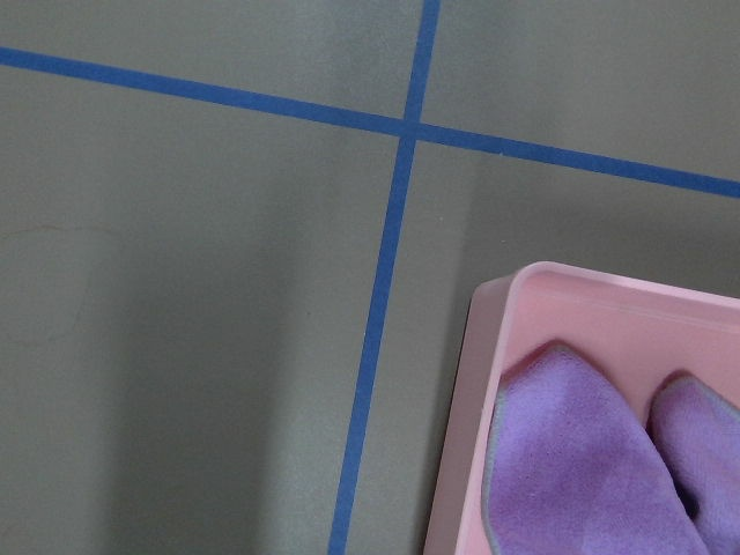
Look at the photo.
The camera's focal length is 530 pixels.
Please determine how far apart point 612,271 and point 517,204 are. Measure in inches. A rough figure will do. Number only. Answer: 3
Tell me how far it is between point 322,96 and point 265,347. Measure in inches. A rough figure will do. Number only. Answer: 6
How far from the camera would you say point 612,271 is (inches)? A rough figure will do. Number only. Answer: 13
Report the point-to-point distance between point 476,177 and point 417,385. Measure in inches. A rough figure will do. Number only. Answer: 5
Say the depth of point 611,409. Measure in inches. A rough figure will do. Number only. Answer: 11
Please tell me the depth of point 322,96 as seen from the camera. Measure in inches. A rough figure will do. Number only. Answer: 12
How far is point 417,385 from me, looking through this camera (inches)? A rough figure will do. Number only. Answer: 13
